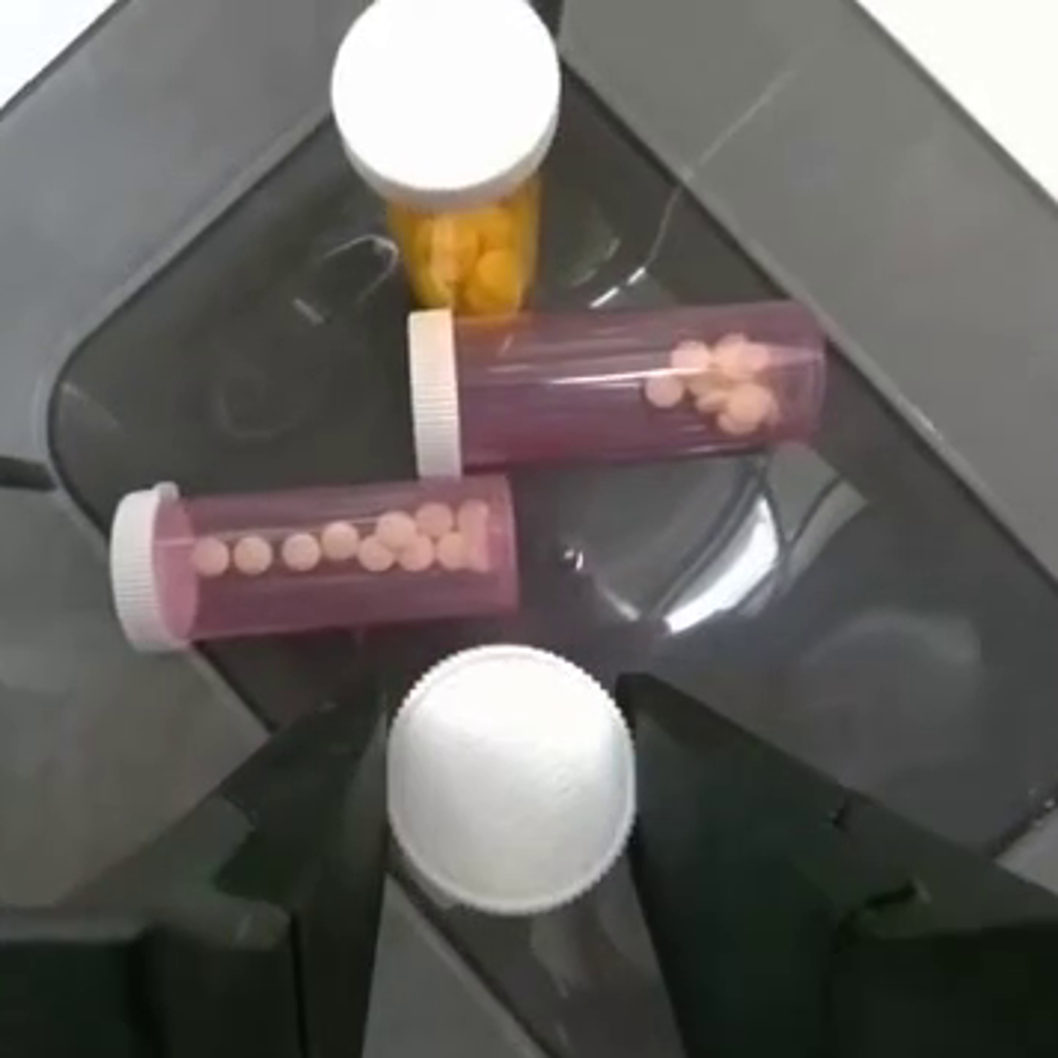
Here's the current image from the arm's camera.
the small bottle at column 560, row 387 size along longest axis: 2.4in
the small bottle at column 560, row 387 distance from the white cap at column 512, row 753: 2.8in
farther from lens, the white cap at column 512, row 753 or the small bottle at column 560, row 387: the small bottle
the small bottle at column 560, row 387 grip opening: 0.9in
